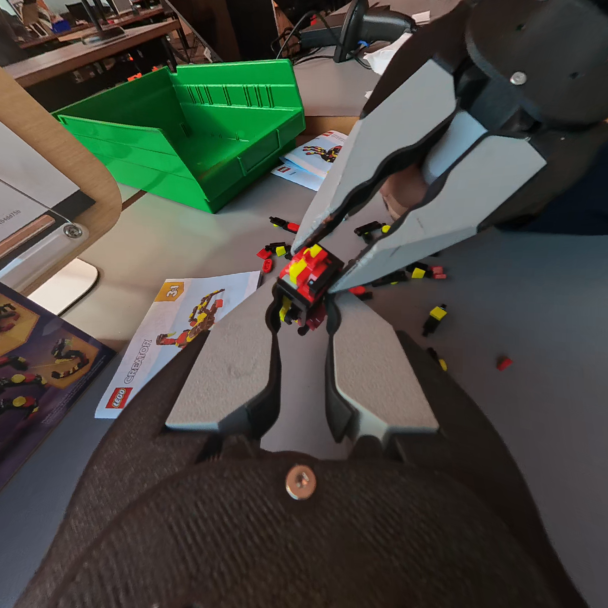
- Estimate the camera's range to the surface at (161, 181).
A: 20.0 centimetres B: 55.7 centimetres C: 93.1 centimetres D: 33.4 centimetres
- D: 33.4 centimetres
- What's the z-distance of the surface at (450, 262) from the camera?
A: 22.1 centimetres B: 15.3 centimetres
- A: 22.1 centimetres
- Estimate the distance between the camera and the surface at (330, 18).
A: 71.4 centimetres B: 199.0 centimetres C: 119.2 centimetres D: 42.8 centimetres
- A: 71.4 centimetres
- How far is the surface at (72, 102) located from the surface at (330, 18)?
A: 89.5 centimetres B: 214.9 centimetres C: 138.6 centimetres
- C: 138.6 centimetres
